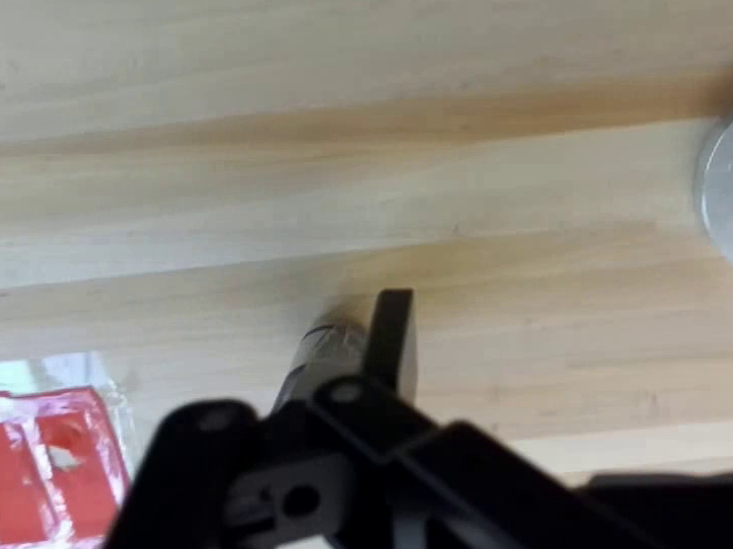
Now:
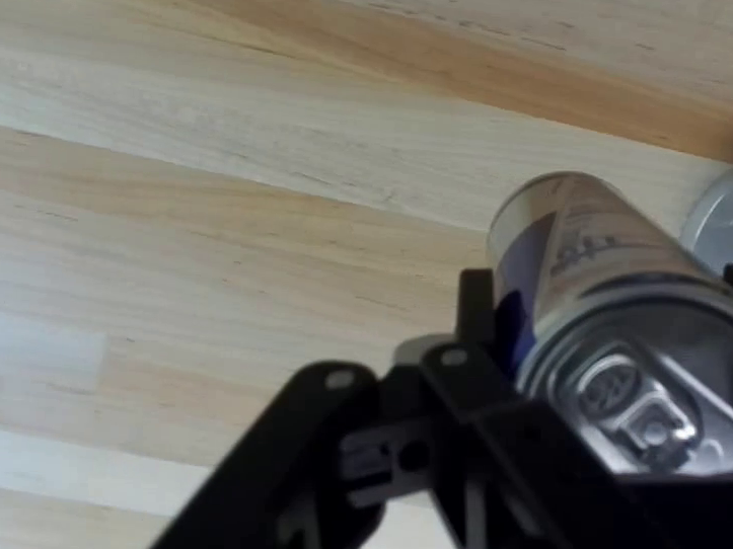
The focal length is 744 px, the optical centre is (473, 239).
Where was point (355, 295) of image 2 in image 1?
[453, 307]
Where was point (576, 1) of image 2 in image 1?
[547, 37]
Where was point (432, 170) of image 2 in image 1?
[479, 201]
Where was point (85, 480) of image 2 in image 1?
hidden
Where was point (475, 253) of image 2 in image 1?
[535, 249]
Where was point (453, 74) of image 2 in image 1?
[470, 126]
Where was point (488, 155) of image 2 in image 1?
[517, 176]
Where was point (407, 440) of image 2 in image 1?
on the gripper
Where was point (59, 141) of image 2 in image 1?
[211, 267]
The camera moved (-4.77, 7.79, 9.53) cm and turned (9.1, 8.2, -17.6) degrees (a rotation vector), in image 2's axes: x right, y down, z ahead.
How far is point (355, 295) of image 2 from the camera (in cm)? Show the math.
In image 1: (453, 307)
Lens distortion: small
With the camera's turn undone = (453, 307) rotated by (-9.1, -8.2, 17.6) degrees = (306, 403)
Shift in y = 403 - 295 = 108 px
Pixels from centre = 403 - 239 = 164 px
Depth = (focal length × move down - pixels from centre × move ahead) / shift = (744 × 7.79 - 164 × 9.53) / 108 = (5795.76 - 1562.92) / 108 = 4232.84 / 108 = 39.2 cm
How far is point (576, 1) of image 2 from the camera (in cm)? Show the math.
In image 1: (547, 37)
Lens distortion: small
With the camera's turn undone = (547, 37) rotated by (-9.1, -8.2, 17.6) degrees = (479, 174)
Shift in y = 174 - 1 = 173 px
Pixels from centre = 174 - 239 = -65 px
Depth = (focal length × move down - pixels from centre × move ahead) / shift = (744 × 7.79 - (-65) × 9.53) / 173 = (5795.76 - (-619.45)) / 173 = 6415.21 / 173 = 37.1 cm
